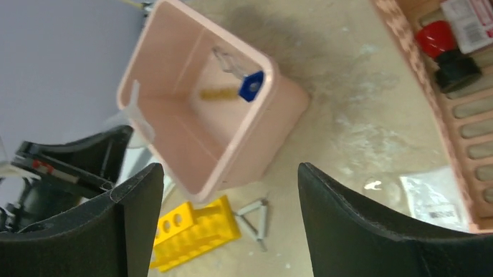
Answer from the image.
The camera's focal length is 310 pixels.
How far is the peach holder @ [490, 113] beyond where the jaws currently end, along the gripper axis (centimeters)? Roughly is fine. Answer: 14 centimeters more.
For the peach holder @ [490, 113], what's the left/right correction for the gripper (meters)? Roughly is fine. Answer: 0.28 meters to the right, approximately.
